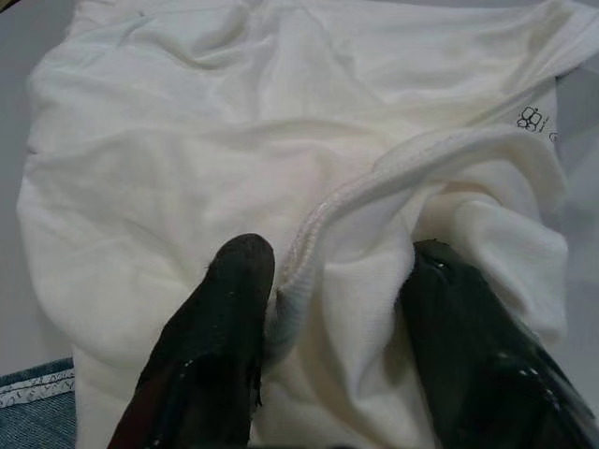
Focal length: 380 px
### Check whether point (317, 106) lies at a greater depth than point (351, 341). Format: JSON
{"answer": true}

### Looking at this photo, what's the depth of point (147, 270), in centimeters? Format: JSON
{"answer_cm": 13.3}

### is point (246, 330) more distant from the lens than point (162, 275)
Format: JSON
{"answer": false}

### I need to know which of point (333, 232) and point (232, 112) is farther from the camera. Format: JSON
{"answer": "point (232, 112)"}

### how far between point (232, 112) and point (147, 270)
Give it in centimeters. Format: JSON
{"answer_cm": 8.5}

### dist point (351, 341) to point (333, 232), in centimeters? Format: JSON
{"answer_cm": 2.3}

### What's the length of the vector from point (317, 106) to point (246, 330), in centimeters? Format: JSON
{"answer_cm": 12.2}

